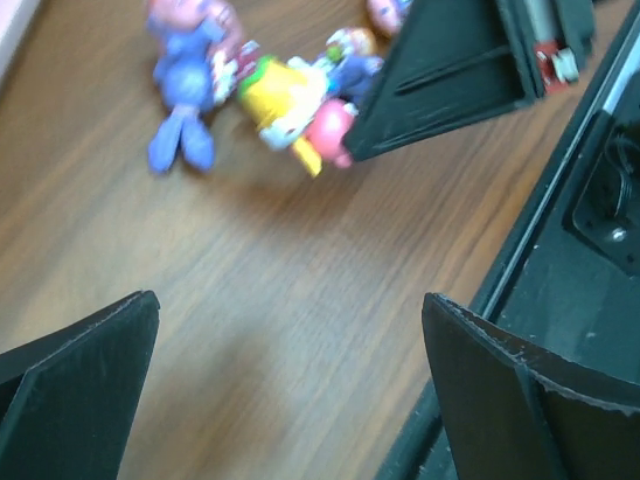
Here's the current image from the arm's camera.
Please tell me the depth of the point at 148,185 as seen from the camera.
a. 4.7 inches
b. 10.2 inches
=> b
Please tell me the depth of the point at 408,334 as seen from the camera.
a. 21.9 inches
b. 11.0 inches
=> b
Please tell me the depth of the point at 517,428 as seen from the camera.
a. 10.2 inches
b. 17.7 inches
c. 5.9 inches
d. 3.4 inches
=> d
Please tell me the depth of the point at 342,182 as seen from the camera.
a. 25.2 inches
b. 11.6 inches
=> b
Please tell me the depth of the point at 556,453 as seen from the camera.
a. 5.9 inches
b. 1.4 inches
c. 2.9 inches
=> c
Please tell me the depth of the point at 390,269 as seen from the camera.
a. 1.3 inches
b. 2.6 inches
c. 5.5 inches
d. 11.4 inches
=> d
